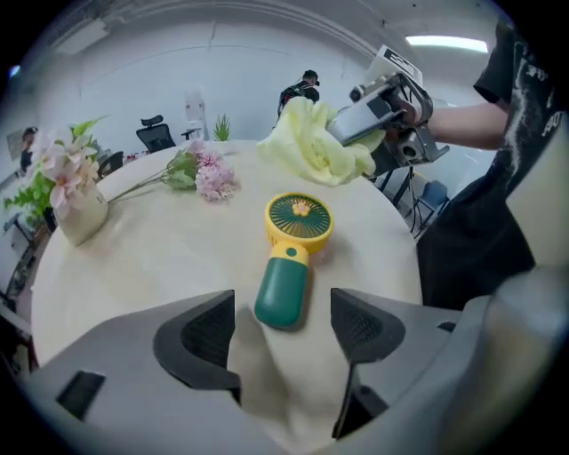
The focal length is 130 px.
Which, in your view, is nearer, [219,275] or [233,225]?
[219,275]

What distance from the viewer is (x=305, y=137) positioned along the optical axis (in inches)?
3.94

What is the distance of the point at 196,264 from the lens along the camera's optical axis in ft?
0.426

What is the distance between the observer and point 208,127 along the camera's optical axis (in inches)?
73.35

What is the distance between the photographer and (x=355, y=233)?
0.200 metres

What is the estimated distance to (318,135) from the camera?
3.91 inches

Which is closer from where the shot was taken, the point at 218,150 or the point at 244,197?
the point at 244,197

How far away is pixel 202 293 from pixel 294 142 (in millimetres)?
161

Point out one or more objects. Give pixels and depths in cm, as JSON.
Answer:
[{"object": "fan", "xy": [289, 259], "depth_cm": 11.3}, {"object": "bench", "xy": [160, 249], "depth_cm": 13.3}]

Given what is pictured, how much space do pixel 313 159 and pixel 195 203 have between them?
200 millimetres

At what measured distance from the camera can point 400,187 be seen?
223.2cm

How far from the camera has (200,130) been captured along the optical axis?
172.3cm

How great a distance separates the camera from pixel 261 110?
1.976 m

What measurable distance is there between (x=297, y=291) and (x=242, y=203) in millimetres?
166

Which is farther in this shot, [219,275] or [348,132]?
[219,275]

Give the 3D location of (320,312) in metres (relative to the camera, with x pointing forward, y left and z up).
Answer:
(0.113, -0.034, -0.081)

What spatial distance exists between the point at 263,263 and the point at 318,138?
13.3 cm

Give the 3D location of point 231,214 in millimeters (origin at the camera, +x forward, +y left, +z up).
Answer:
(194, 79, 18)
